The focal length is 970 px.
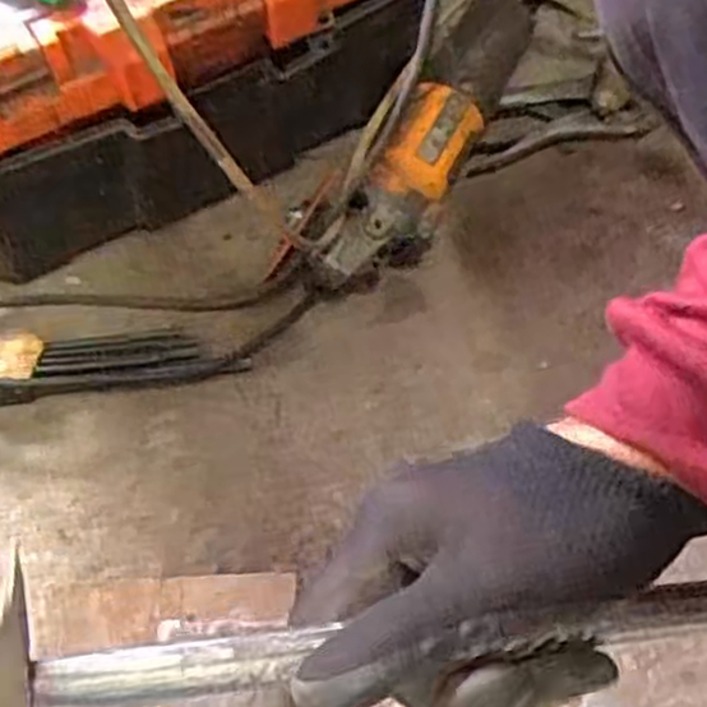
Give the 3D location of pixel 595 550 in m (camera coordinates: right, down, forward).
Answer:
(0.074, 0.061, 0.297)

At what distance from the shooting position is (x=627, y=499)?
0.30 meters

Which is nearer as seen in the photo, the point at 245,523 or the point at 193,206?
the point at 245,523

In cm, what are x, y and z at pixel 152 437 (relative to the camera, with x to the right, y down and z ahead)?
(-13.6, 5.6, 65.3)

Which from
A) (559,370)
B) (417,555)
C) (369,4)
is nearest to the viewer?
(417,555)

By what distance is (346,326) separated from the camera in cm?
69.6

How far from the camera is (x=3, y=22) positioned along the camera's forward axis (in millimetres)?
530

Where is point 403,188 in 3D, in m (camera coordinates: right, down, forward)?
(0.035, -0.114, 0.664)

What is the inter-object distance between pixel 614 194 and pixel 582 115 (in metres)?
0.07

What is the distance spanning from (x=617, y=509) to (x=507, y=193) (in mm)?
489

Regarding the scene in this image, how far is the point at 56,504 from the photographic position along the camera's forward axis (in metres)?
0.63

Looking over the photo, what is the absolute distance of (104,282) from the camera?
2.297 feet

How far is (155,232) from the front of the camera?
71.4 cm

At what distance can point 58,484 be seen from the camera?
637 mm

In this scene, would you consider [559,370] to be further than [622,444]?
Yes

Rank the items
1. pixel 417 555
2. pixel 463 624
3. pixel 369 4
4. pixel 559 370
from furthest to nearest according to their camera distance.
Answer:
pixel 559 370 > pixel 369 4 > pixel 417 555 > pixel 463 624

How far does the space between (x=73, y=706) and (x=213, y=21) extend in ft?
1.32

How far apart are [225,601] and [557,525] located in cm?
31.8

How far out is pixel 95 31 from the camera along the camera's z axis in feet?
1.77

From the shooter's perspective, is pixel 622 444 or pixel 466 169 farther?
pixel 466 169

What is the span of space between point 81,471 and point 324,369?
17.9 centimetres

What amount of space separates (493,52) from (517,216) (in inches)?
4.84

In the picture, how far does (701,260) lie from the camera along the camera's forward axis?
31.6 centimetres
